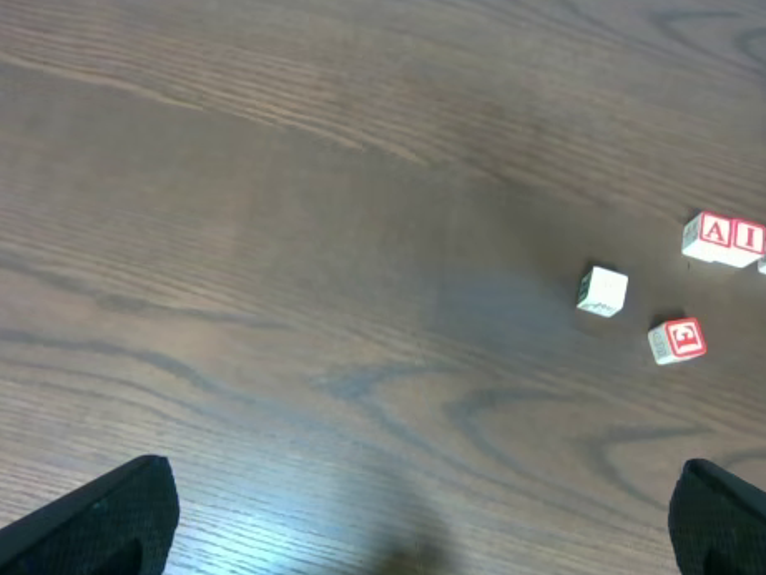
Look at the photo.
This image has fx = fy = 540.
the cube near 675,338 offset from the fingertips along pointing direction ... 12in.
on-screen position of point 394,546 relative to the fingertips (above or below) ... Below.
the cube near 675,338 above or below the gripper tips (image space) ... Above.
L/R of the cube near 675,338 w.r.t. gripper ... Right.
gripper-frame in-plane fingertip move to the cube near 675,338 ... Right 8in, then down 6in.
